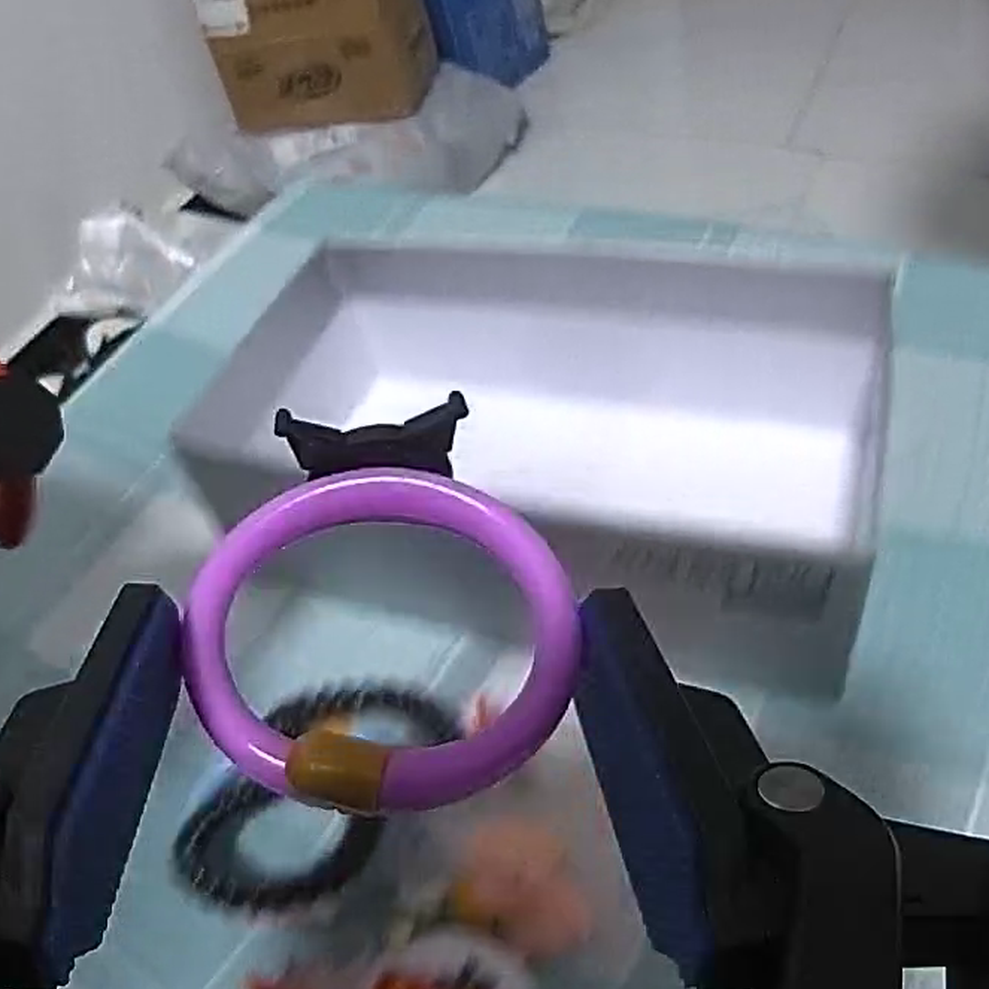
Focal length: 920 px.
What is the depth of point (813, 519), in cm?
23.6
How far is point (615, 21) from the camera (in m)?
1.549
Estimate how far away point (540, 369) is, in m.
0.298
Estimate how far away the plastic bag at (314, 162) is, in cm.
127.5
